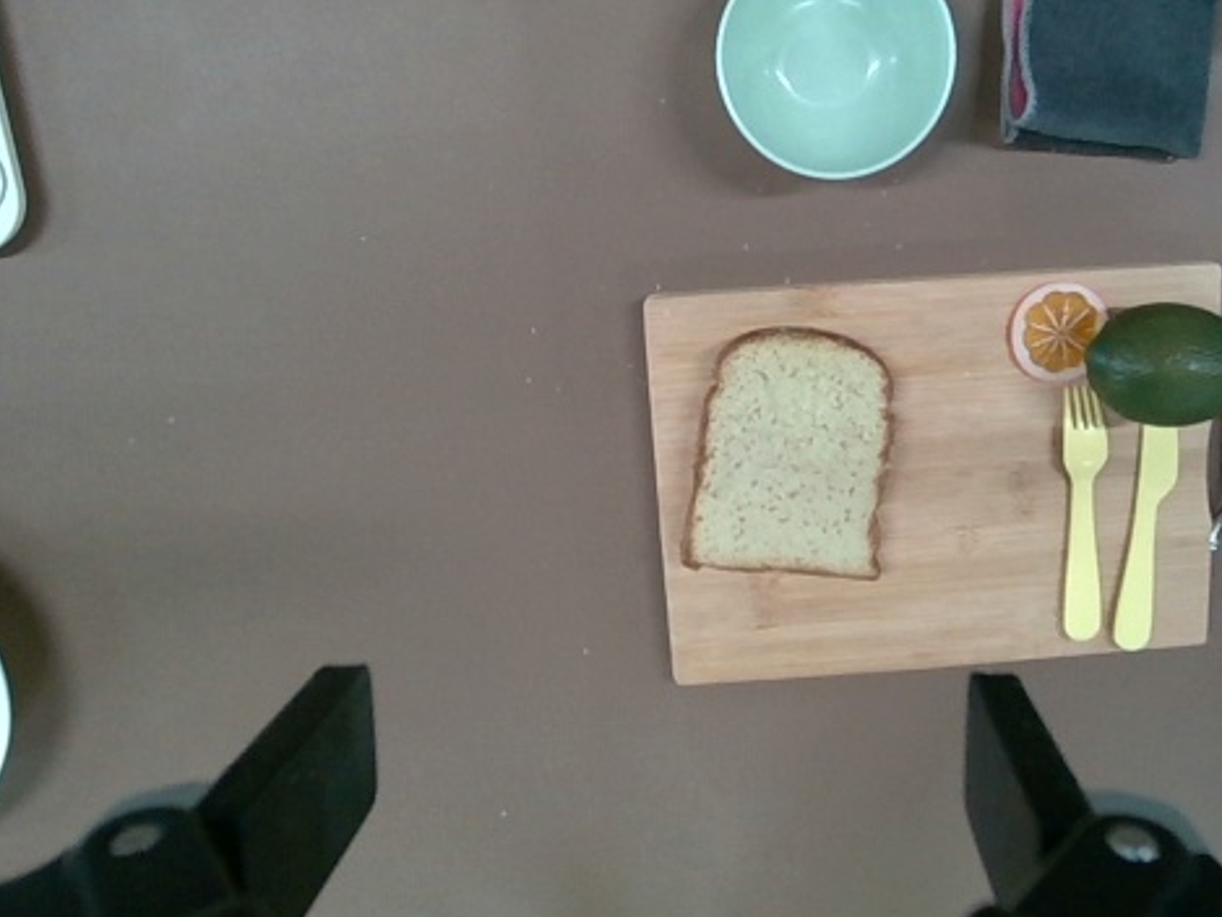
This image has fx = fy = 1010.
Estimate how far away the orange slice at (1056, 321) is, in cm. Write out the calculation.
Physical size ≈ 5.7 cm
Edges: (1033, 377), (1073, 284)
Apparent size = √((1073 − 1033)² + (377 − 284)²) = 101 px
Distance from the camera = focal length × physical size ÷ apparent size = 1010 × 5.7 ÷ 101 = 57.0 cm
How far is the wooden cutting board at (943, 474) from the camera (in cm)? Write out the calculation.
Physical size ≈ 23.8 cm
Edges: (931, 280), (956, 665)
Apparent size = √((956 − 931)² + (665 − 280)²) = 386 px
Distance from the camera = focal length × physical size ÷ apparent size = 1010 × 23.8 ÷ 386 = 62.3 cm
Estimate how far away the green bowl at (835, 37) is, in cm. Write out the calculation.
Physical size ≈ 11.8 cm
Edges: (717, 56), (954, 56)
Apparent size = 954 − 717 = 237 px
Distance from the camera = focal length × physical size ÷ apparent size = 1010 × 11.8 ÷ 237 = 50.3 cm
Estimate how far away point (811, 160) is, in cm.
52.7
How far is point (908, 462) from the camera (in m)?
0.586
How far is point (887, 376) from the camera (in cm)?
57.4
